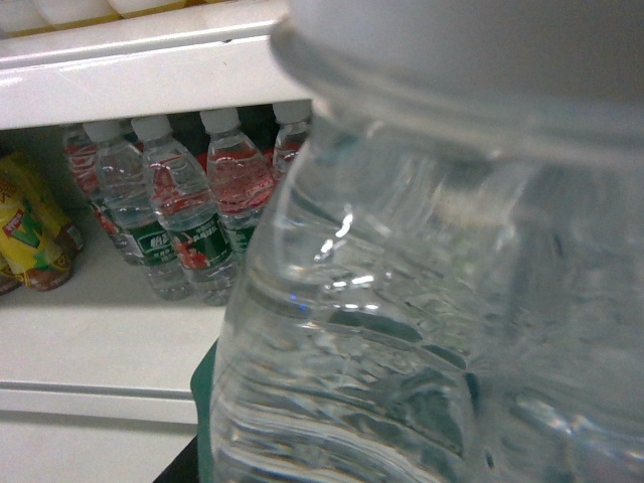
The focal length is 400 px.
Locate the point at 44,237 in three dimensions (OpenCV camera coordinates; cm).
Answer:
(-39.0, -2.0, 54.6)

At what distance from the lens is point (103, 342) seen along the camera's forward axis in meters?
0.474

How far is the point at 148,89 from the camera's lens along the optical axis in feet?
0.644

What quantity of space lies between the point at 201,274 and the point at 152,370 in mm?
114

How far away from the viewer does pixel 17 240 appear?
51.5 cm

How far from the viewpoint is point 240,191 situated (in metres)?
0.380

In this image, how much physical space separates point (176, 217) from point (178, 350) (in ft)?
0.490

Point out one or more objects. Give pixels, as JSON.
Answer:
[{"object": "clear water bottle", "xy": [433, 283]}]

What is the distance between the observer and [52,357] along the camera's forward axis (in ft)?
1.535

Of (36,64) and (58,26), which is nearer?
(36,64)

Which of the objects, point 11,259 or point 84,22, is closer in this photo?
point 84,22

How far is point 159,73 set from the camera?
19.1cm

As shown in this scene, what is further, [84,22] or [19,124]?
[84,22]

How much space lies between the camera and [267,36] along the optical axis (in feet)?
0.581

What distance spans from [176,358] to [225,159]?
22.3 cm

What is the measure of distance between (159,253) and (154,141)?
13.8 centimetres

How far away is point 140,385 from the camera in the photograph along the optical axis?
0.416 meters

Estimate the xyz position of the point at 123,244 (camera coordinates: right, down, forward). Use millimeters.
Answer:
(-285, -12, 552)
